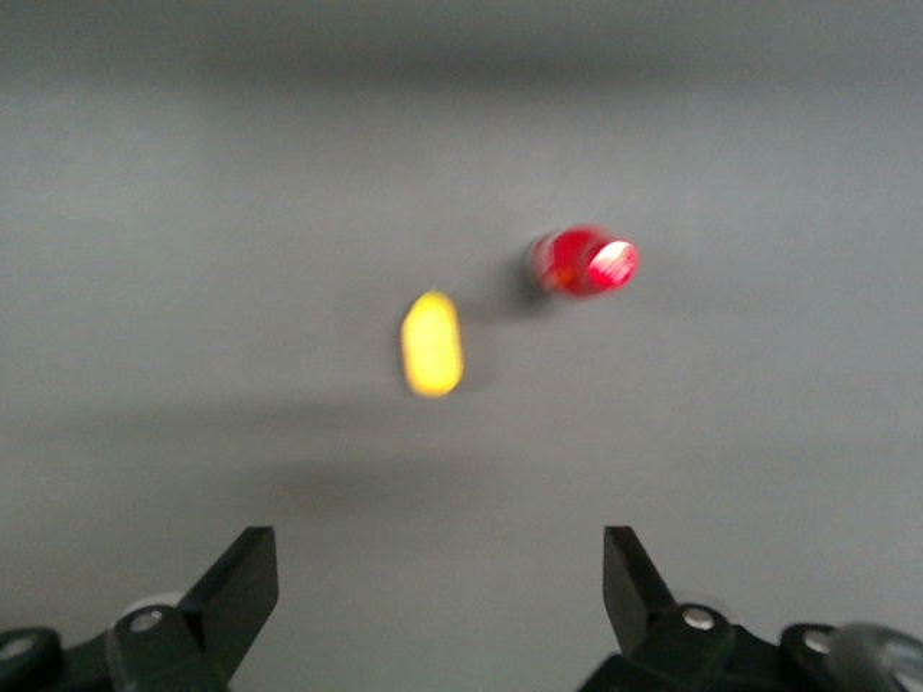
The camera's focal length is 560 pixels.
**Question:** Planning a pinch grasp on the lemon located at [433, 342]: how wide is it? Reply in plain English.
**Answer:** Edge to edge, the lemon located at [433, 342] spans 5.2 centimeters.

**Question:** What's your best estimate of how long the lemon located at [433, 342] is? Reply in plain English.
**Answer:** The object referred to as the lemon located at [433, 342] is roughly 9.1 centimeters long.

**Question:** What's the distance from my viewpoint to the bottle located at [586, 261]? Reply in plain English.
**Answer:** The scene depth at the bottle located at [586, 261] is 33.7 centimeters.

